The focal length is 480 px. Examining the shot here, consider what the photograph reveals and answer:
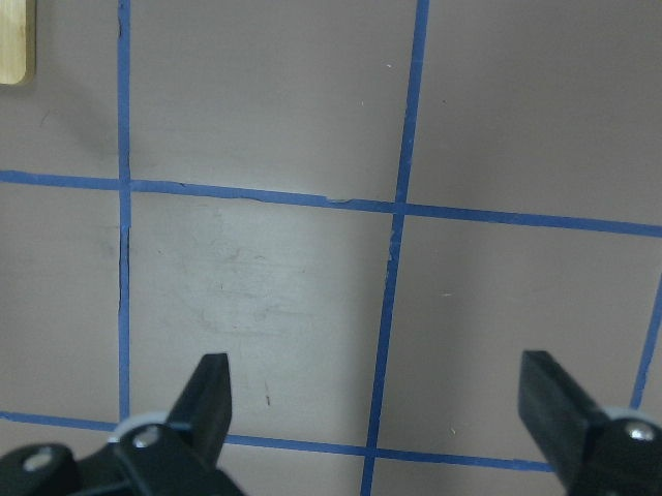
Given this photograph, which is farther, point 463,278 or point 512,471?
point 512,471

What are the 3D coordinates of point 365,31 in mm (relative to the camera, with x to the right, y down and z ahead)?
(21, -172, 386)

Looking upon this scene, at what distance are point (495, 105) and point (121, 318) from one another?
0.38m

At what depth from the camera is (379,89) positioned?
395 mm

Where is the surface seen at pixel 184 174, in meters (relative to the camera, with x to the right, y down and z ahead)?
(-0.132, -0.062, 0.414)

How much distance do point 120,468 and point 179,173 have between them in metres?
0.35

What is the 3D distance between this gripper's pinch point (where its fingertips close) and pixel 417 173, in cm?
27.4

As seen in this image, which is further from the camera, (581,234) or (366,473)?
(366,473)

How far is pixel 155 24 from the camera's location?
1.276 ft

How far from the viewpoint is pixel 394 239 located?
0.42 meters

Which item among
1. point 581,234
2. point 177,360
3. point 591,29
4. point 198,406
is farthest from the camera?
point 177,360

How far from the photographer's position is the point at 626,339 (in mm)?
434

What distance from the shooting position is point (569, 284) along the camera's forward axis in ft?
1.39

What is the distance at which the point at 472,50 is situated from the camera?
0.39m

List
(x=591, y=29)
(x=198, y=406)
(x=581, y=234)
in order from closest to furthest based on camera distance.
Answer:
(x=198, y=406), (x=591, y=29), (x=581, y=234)

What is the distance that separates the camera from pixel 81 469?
0.320 feet

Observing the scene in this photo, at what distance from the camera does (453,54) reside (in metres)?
0.39

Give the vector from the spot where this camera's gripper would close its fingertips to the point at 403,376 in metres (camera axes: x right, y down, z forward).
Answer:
(0.048, 0.082, 0.288)

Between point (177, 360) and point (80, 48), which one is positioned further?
point (177, 360)

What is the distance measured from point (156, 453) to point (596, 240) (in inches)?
16.31

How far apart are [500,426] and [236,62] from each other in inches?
15.80

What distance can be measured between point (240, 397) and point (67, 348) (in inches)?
6.57

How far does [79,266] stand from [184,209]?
0.367 feet

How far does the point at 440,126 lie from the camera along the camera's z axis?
1.312 ft

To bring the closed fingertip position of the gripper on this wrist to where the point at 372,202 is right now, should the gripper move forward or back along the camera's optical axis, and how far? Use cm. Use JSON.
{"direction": "forward", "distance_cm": 25.5}

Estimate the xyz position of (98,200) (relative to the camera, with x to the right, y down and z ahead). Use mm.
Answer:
(-209, -39, 421)

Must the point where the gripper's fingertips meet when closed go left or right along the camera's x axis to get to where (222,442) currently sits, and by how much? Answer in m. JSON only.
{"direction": "left", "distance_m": 0.044}
